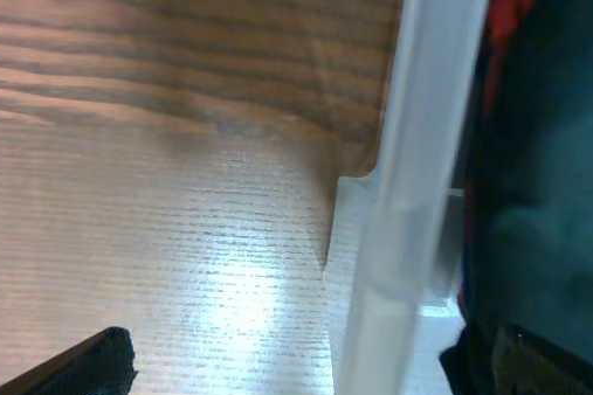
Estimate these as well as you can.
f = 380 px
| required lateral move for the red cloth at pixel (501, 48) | Right |
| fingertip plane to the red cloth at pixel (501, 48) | 0.07 m |
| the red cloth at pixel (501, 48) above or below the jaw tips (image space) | Above |
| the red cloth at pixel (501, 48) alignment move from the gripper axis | Right 0.07 m; up 0.07 m |
